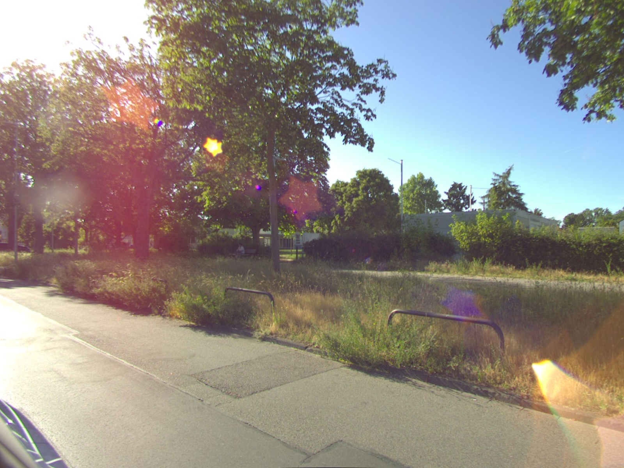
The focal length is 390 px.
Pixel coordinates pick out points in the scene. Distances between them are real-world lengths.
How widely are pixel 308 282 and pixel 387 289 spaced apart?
198 centimetres

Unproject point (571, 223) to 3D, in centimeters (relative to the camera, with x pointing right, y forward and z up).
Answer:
(937, 1360, 36)

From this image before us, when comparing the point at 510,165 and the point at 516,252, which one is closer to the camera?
the point at 516,252

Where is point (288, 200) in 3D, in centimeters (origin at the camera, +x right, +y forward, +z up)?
(-156, 2596, 216)

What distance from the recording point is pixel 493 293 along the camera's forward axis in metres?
8.52

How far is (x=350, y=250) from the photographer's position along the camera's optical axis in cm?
2006

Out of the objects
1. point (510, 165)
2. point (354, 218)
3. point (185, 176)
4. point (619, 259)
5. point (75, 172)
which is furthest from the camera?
point (510, 165)

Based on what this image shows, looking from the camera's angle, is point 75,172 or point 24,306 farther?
point 75,172

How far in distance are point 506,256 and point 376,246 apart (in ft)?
19.7

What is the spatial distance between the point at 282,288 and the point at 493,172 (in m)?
68.3

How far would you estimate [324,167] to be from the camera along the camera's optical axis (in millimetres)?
28846

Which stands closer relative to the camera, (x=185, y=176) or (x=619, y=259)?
(x=619, y=259)

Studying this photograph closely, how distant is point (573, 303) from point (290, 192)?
2450 centimetres

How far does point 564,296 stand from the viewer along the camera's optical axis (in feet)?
23.5

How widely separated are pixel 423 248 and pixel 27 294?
1424 centimetres

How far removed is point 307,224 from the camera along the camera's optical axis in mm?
31473

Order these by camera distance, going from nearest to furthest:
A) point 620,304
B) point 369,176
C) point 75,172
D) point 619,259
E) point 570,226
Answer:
point 620,304
point 619,259
point 570,226
point 75,172
point 369,176

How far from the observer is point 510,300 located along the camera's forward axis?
7335 mm

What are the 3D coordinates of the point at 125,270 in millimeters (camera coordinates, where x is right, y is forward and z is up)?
(-5145, 11070, -993)

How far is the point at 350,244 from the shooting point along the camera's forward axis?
20.0 m

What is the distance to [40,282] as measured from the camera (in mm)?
15615

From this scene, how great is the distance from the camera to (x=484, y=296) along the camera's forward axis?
25.6ft

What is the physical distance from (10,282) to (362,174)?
3060 cm
